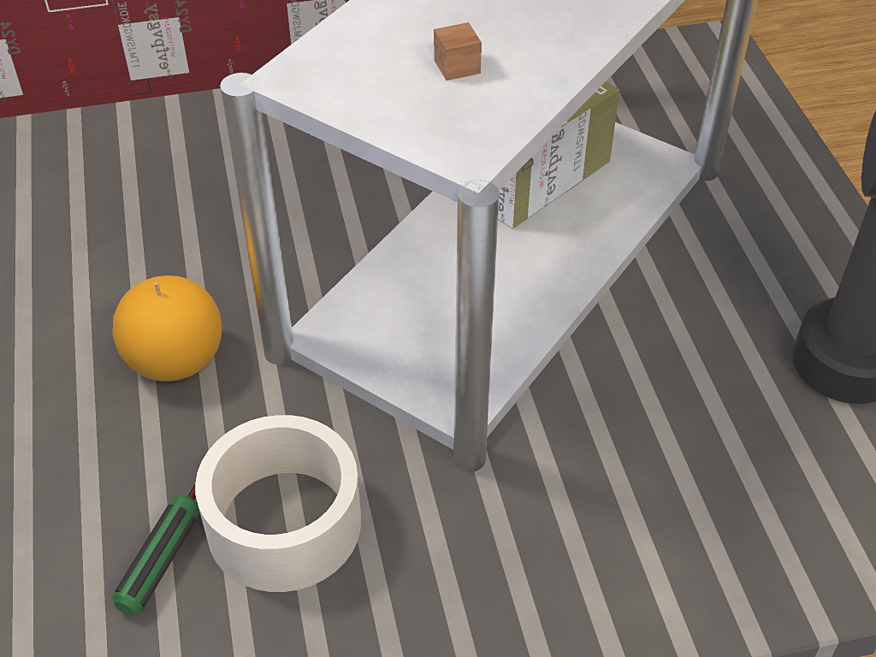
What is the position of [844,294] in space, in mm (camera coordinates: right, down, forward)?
(259, -22, 768)

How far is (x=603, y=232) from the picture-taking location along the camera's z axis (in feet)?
2.94

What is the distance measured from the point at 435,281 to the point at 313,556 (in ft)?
0.81

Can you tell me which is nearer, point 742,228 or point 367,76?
point 367,76

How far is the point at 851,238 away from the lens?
0.91 metres

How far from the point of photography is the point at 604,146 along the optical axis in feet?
3.05

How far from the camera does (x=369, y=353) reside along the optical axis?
2.683 ft

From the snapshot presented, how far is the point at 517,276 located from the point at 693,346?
0.438 feet

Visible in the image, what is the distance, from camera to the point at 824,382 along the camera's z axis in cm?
79.8

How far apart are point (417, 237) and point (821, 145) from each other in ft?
1.15

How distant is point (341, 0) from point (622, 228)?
1.575 feet

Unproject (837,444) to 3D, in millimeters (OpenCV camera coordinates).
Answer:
(259, 75, 783)

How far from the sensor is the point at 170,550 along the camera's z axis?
0.71 metres

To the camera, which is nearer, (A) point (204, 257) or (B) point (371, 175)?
(A) point (204, 257)

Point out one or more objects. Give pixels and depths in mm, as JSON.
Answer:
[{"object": "screwdriver", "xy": [156, 554], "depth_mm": 706}]

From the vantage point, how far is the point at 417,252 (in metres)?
0.88

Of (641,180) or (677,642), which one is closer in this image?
(677,642)

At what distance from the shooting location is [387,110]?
0.65 m
